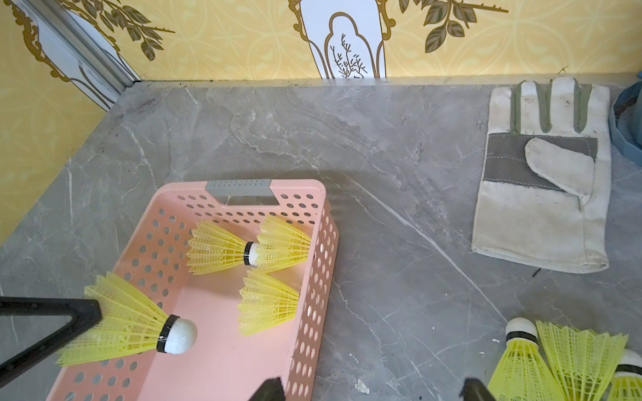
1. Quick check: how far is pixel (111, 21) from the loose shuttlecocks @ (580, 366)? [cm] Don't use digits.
Eighty-two centimetres
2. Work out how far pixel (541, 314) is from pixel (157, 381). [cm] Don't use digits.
Forty centimetres
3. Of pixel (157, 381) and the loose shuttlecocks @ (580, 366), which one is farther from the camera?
Pixel (157, 381)
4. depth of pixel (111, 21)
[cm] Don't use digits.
Sixty-four centimetres
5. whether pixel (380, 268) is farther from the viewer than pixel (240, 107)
No
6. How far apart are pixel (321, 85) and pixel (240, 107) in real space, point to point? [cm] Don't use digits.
Fifteen centimetres
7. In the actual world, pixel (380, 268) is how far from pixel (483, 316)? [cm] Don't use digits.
Twelve centimetres
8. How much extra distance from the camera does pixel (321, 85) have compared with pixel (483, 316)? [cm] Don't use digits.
Twenty-eight centimetres
